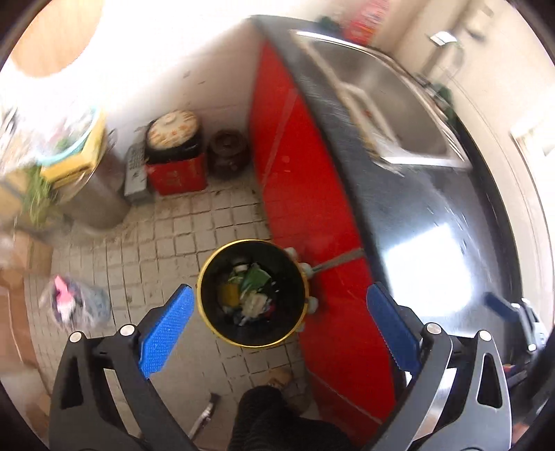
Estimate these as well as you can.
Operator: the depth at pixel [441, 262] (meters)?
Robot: 0.26
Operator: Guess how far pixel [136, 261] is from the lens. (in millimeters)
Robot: 854
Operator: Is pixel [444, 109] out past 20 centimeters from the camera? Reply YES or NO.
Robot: YES
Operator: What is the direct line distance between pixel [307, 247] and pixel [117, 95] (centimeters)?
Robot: 97
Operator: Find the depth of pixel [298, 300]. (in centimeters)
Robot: 51
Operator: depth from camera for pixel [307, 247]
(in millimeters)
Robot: 542
